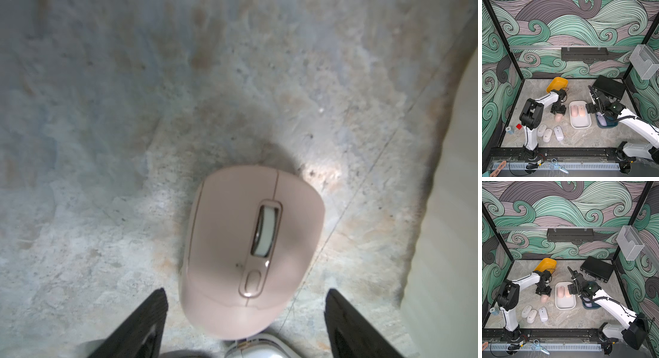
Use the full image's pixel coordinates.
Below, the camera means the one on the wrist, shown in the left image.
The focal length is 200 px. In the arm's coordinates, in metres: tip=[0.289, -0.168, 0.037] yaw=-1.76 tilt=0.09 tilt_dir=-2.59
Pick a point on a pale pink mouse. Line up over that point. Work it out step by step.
Pale pink mouse: at (250, 251)
Going straight down, the gripper lands at: (242, 246)
Gap right in the image ≈ 0.003 m
Gap up in the image ≈ 0.026 m (as if seen from straight overhead; perspective puts the point's pixel below the landing spot)
Image right, in the arm's axes = (cos(yaw), sin(yaw)) = (cos(-1.76), sin(-1.76)) = (-0.188, -0.982)
Image up, in the arm's axes = (-sin(yaw), cos(yaw)) = (0.982, -0.188)
Move = gap right × image right + gap up × image up = 0.003 × (-0.188, -0.982) + 0.026 × (0.982, -0.188) = (0.025, -0.008) m
New position = tip + move = (0.289, -0.168) + (0.025, -0.008) = (0.314, -0.176) m
Length of the move = √(0.025² + (-0.008)²) = 0.026 m
Lined up before the move (within 0.02 m)? 0.026 ≥ 0.02, so no
